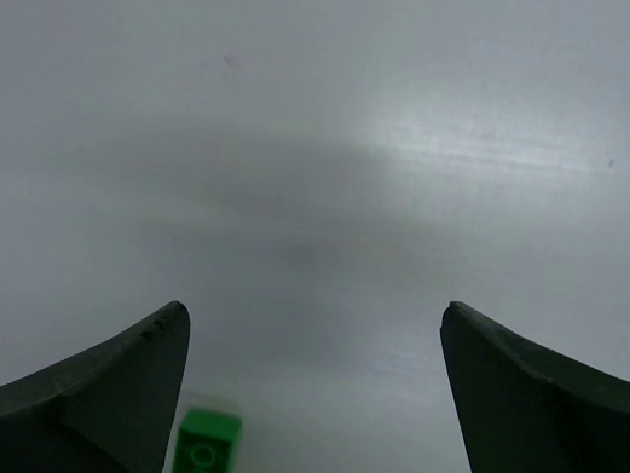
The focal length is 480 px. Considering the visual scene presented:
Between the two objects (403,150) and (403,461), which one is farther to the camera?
(403,461)

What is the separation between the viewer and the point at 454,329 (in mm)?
135

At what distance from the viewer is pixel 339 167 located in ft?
0.809

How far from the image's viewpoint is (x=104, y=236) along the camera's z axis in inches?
10.45

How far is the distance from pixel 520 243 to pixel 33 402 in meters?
0.227

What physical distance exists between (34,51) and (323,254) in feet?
0.620

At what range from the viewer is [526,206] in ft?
0.787

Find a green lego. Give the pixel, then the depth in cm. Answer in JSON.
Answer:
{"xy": [204, 459], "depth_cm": 25.8}

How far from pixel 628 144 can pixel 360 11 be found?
147 mm

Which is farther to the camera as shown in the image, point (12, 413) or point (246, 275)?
point (246, 275)

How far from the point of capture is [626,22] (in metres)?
0.222

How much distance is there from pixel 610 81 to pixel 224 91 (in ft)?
0.628

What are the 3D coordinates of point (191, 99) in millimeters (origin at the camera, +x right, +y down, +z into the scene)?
(-64, -71, 249)

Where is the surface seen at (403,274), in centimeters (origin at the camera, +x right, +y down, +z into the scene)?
(4.7, 2.0, 25.1)

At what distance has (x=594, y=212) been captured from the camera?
237mm

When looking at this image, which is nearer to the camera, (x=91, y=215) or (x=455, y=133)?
(x=455, y=133)

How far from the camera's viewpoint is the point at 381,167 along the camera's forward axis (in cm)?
24.4

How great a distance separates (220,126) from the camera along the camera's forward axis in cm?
25.0
